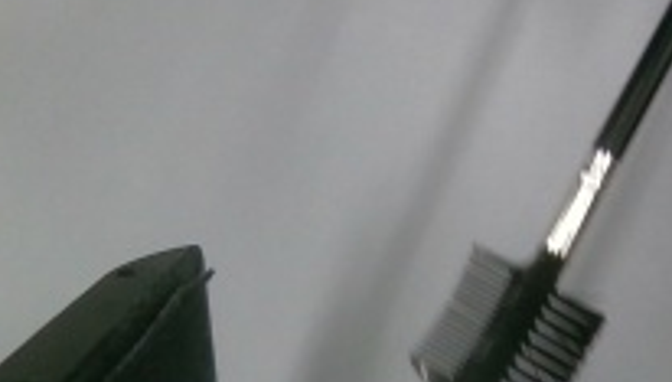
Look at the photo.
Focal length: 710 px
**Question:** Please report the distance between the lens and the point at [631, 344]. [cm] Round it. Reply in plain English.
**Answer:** The point at [631, 344] sits 15 cm from the camera.

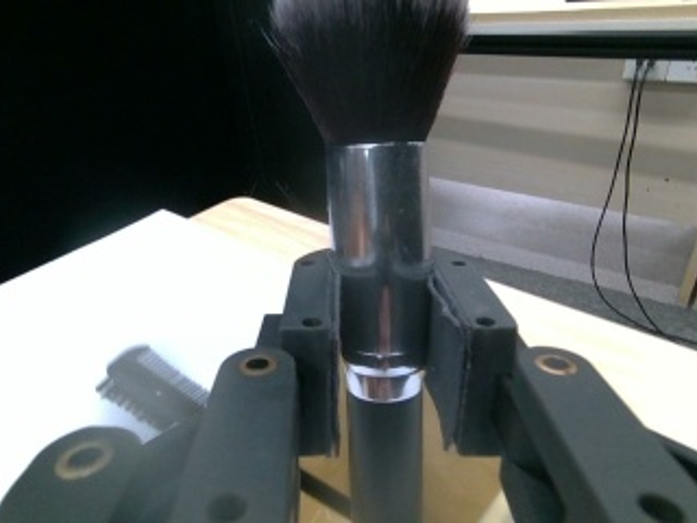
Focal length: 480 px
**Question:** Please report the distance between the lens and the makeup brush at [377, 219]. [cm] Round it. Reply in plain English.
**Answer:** The makeup brush at [377, 219] sits 8 cm from the camera.

